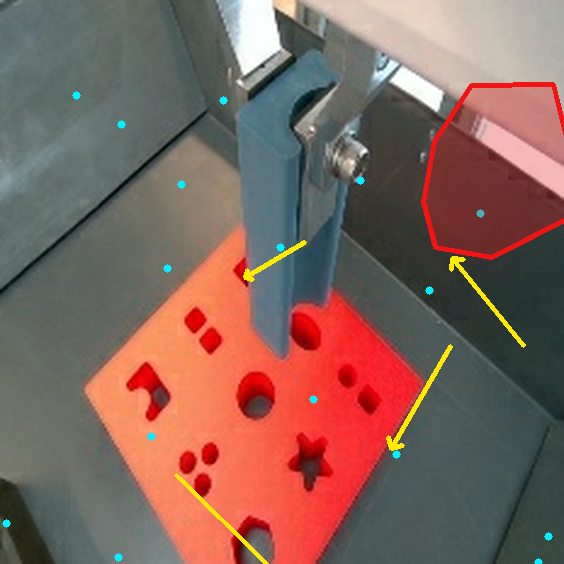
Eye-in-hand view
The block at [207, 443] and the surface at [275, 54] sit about 27.3 centimetres from each other.
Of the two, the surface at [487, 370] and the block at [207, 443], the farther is the surface at [487, 370].
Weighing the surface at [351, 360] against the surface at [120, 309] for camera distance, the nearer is the surface at [351, 360].
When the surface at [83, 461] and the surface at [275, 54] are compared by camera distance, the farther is the surface at [83, 461].
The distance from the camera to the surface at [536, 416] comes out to 40.1 centimetres.
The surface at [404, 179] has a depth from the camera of 38.4 centimetres.
